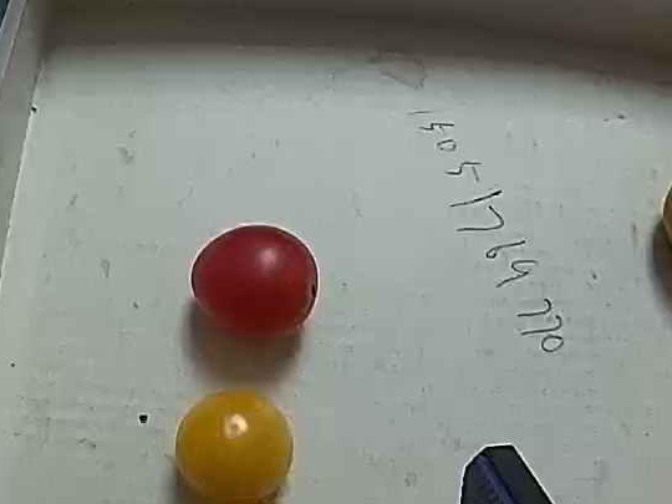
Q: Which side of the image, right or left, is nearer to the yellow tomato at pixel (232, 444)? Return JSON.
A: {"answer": "left"}
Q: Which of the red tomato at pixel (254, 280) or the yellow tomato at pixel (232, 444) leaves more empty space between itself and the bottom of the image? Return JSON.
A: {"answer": "the red tomato"}
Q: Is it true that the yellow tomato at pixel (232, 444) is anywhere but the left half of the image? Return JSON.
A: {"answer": "no"}
